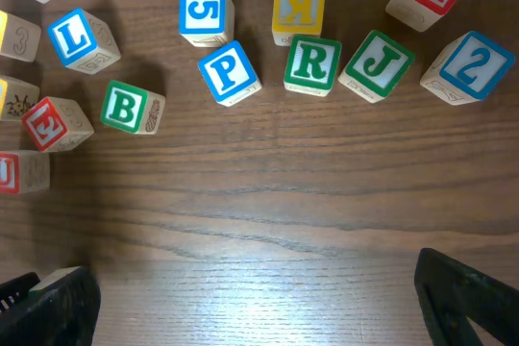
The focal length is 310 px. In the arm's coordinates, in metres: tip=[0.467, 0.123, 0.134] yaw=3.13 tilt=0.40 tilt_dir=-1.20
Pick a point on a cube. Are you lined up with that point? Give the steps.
Cube: pixel (468, 68)
Spot straight below the gripper: (276, 207)
Gap right in the picture ~ 0.109 m
Gap up in the picture ~ 0.090 m
Picture right, in the arm's axes = (cos(yaw), sin(yaw)) = (cos(3.13), sin(3.13)) = (-1.000, 0.012)
Picture up, in the arm's axes = (-sin(yaw), cos(yaw)) = (-0.012, -1.000)
Move = gap right * picture right + gap up * picture up = 0.109 * (-1.000, 0.012) + 0.090 * (-0.012, -1.000) = (-0.110, -0.089) m
Goal = tip + move = (0.467, 0.123) + (-0.110, -0.089) = (0.357, 0.034) m
Length of the move = sqrt((-0.110)**2 + (-0.089)**2) = 0.141 m
Lined up (within 0.02 m)? 0.141 >= 0.02, so no
